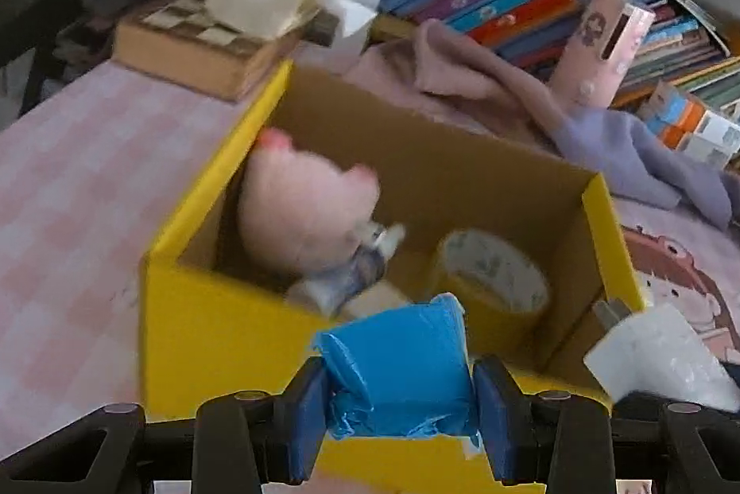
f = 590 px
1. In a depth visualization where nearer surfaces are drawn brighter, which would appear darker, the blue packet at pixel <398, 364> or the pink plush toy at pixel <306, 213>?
the pink plush toy
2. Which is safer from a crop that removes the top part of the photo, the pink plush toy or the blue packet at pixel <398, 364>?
the blue packet
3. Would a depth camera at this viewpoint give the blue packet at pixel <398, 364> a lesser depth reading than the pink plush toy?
yes
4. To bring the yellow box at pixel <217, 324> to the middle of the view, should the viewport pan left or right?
left
